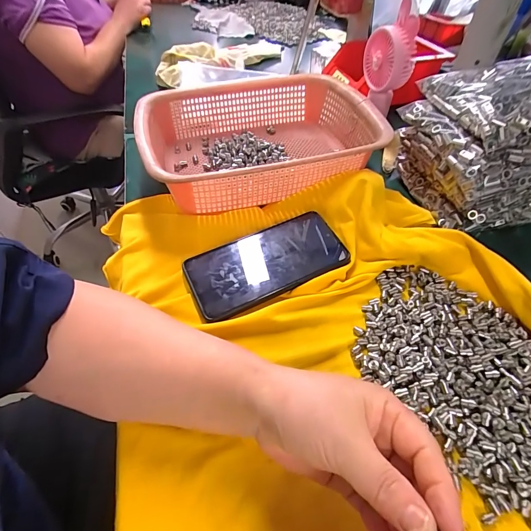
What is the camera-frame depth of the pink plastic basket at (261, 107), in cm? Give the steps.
Opposite edges: (141, 160), (390, 125)
Actual size across the view ≈ 33.4 cm
Size in pixels = sqrt((390 - 141)^2 + (160 - 125)^2) = 251 px
Focal length ≈ 330 px
Distance from the camera = focal length * actual size / size in pixels = 330 * 33.4 / 251 = 43.9 cm
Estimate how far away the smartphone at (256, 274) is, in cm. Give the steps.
Opposite edges: (192, 295), (338, 237)
Actual size across the view ≈ 16.2 cm
Size in pixels = sqrt((338 - 192)^2 + (295 - 237)^2) = 157 px
Distance from the camera = focal length * actual size / size in pixels = 330 * 16.2 / 157 = 34.1 cm
